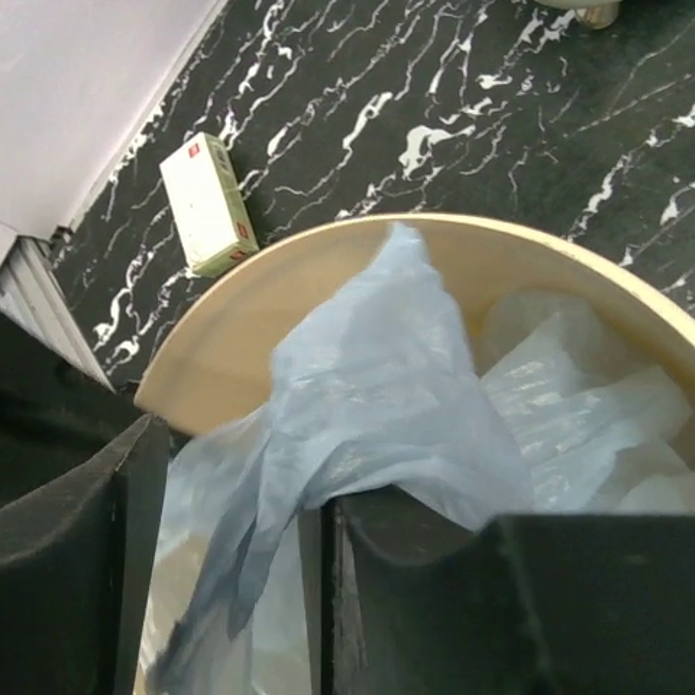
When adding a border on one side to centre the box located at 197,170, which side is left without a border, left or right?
right
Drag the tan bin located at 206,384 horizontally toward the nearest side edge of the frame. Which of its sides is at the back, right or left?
right
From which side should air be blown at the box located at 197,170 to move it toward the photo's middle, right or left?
left
